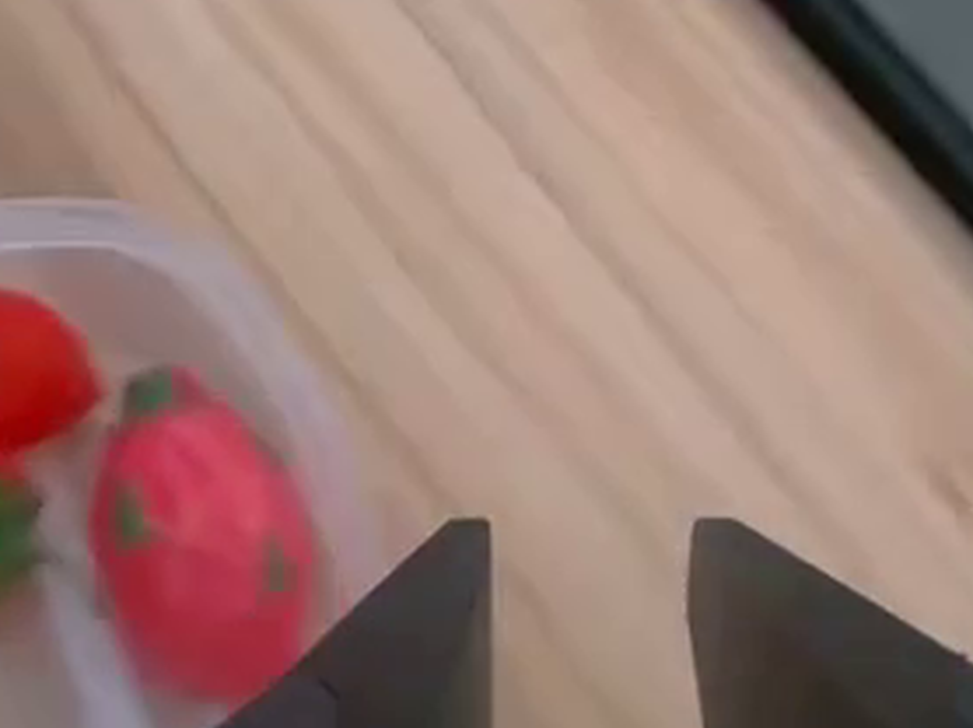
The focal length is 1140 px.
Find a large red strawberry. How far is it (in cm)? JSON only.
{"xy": [201, 547], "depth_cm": 24.3}
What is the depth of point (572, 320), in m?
0.35
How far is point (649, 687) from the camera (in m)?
0.31
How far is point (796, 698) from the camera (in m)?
0.08
